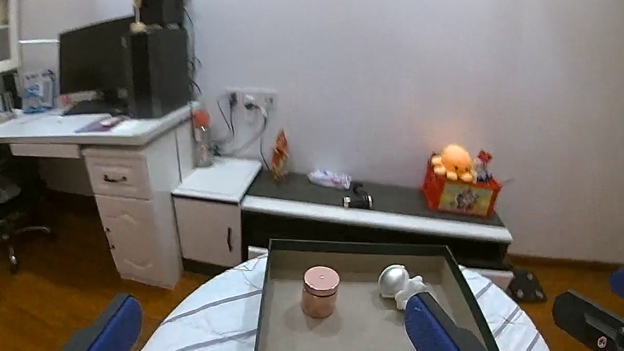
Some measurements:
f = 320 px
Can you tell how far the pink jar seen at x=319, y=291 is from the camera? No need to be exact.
Approximately 37 cm.

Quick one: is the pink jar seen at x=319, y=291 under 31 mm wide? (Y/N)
N.

